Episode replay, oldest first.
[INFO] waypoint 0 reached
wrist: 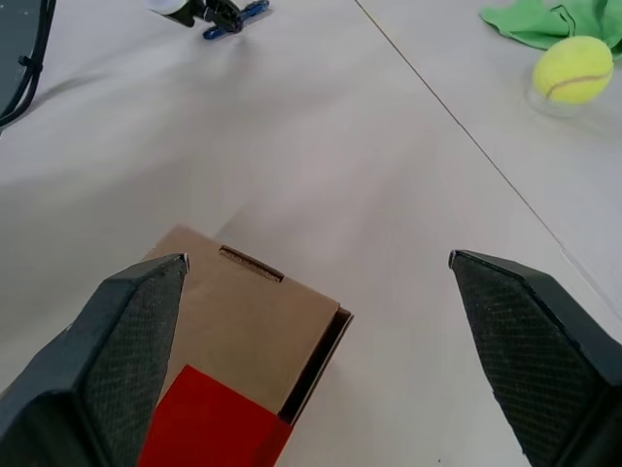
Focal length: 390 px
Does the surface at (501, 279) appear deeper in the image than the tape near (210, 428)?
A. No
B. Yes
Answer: A.
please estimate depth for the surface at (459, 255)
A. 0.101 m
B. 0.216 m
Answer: A.
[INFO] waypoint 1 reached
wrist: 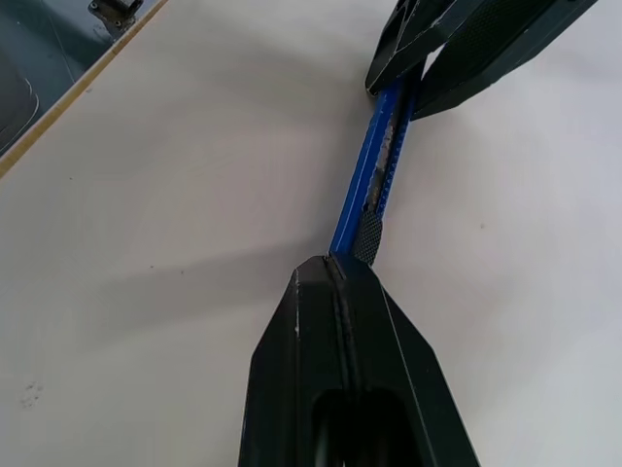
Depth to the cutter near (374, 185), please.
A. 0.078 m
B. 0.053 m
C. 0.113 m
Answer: C.
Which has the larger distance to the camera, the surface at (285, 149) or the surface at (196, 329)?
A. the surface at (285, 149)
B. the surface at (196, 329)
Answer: A.
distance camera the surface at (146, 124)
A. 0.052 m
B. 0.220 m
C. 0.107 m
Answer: C.
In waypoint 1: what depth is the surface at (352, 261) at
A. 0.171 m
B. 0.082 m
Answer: B.
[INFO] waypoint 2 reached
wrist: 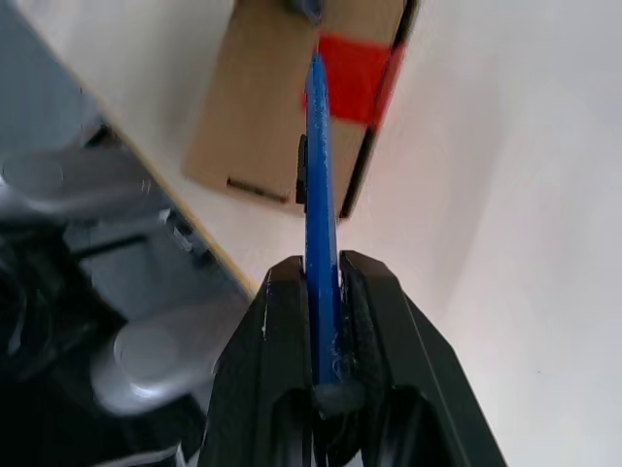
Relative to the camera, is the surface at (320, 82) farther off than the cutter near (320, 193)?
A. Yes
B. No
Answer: A.
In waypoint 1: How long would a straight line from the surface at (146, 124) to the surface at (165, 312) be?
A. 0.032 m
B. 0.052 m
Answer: B.
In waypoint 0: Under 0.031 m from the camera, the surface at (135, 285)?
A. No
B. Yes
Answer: A.
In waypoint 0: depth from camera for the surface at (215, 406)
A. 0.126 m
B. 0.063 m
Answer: A.
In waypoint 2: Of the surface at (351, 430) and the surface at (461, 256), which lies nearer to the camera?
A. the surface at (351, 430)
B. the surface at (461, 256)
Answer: A.
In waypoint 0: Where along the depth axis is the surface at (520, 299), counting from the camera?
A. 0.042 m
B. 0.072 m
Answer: B.
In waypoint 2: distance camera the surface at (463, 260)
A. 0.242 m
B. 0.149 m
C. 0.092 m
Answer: A.
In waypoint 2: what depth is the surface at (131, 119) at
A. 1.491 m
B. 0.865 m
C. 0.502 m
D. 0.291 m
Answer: D.
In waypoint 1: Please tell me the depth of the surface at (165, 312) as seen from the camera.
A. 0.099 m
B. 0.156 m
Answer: A.
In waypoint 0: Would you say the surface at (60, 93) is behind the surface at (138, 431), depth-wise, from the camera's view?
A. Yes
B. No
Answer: A.
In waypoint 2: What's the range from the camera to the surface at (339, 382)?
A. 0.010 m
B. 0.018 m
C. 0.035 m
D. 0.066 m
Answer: D.
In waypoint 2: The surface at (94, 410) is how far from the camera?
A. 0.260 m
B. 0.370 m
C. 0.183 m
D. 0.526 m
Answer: B.
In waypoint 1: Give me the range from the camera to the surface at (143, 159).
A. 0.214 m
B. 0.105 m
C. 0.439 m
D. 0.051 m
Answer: B.
